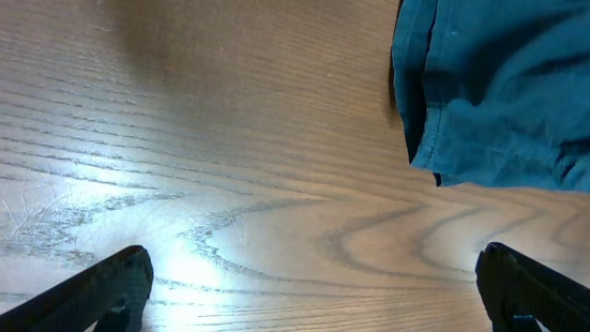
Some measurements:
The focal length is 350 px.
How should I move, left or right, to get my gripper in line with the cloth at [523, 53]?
right
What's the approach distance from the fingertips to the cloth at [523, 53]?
10.0 inches
